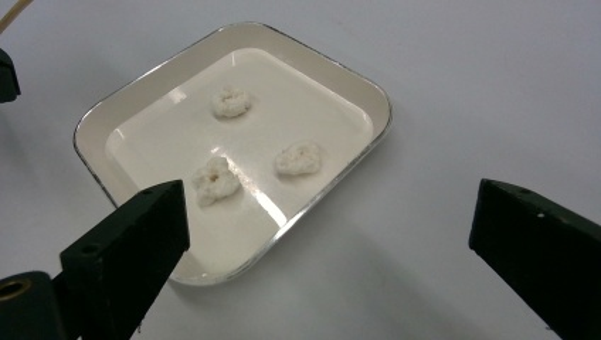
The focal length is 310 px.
**Hooking the tray located at (150, 133) and towing it rightward across the picture would take it which way, toward the centre or away from the centre?**
toward the centre

**Suppose the tray located at (150, 133) gets nudged to the left in the picture; would it end up more centred?**
no

